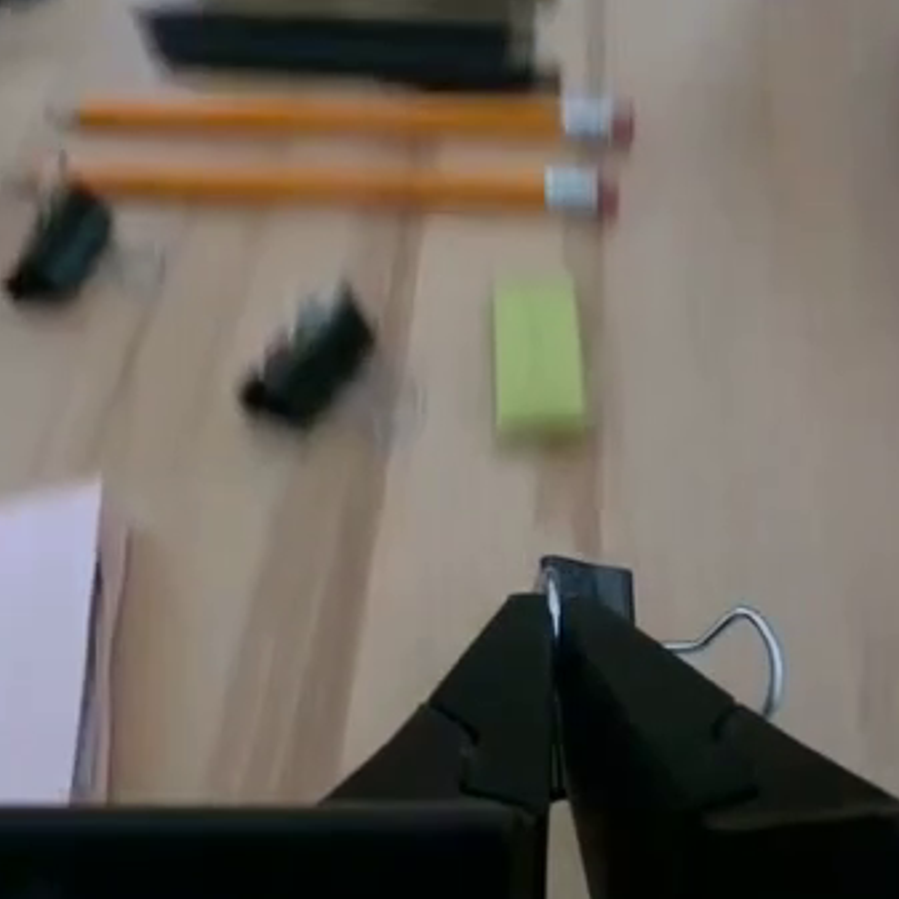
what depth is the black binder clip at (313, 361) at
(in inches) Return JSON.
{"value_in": 7.9}
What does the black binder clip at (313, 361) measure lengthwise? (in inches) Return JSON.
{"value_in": 1.3}
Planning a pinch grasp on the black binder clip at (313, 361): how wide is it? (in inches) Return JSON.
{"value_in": 0.7}
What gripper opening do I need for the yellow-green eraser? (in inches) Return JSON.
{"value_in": 0.8}
